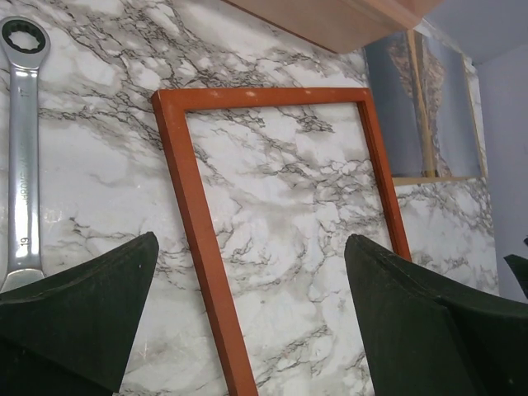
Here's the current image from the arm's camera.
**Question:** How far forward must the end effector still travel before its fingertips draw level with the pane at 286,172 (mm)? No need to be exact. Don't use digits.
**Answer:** one hundred ninety-eight millimetres

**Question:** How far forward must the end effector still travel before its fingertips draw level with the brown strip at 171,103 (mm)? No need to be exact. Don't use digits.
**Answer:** one hundred seventy-nine millimetres

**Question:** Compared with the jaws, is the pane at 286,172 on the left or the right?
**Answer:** right

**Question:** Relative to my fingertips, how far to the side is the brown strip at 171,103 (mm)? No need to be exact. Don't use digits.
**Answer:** eighty-one millimetres left

